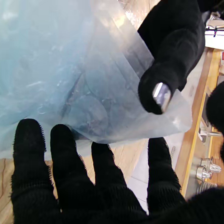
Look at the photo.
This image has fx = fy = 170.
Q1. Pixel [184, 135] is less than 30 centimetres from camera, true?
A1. Nope.

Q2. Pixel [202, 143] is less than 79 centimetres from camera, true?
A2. Yep.

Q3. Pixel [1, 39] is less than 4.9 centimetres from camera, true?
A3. Nope.

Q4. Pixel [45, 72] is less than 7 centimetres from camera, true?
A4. Nope.

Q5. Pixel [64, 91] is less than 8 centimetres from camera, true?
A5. Nope.

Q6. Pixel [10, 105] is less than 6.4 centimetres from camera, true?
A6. Nope.

